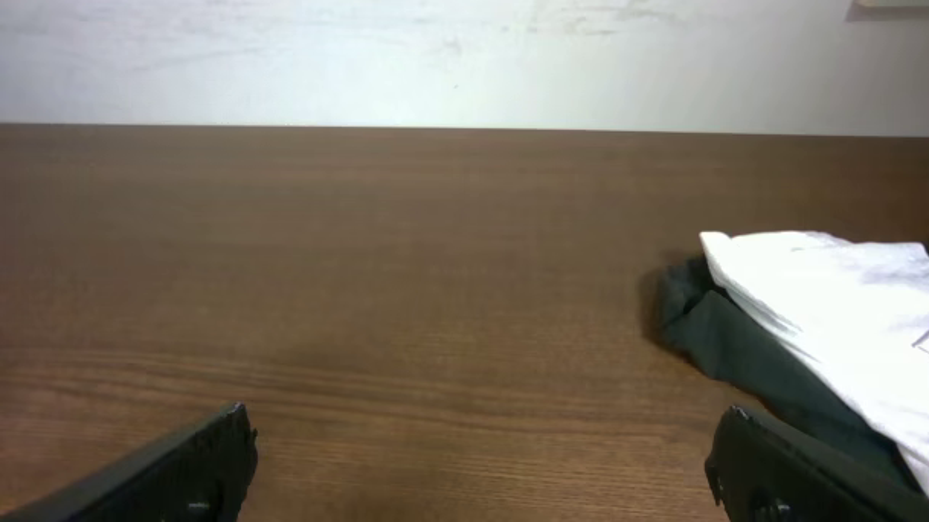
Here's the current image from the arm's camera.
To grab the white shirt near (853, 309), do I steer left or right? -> right
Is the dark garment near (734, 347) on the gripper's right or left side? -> right
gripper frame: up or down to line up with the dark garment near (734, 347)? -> down
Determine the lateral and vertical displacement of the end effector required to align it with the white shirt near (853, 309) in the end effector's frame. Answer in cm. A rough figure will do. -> 24 centimeters right / 10 centimeters down
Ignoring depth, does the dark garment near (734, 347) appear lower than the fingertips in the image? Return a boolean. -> false
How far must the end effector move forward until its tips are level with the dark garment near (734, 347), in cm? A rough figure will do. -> 18 centimeters
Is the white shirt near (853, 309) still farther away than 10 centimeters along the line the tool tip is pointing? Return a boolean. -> true
